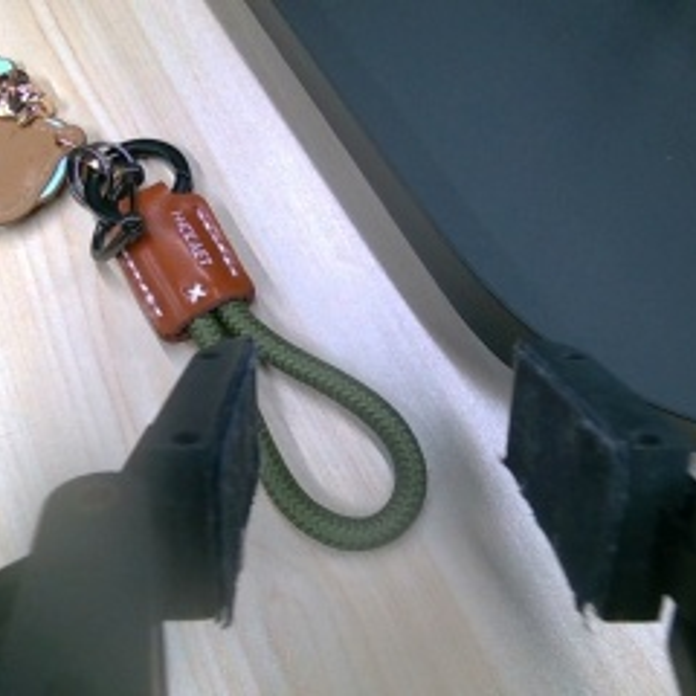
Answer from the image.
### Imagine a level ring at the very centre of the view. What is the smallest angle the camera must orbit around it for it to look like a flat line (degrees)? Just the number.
76

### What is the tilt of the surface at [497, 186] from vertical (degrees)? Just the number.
89

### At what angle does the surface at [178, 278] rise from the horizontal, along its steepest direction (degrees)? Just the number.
4

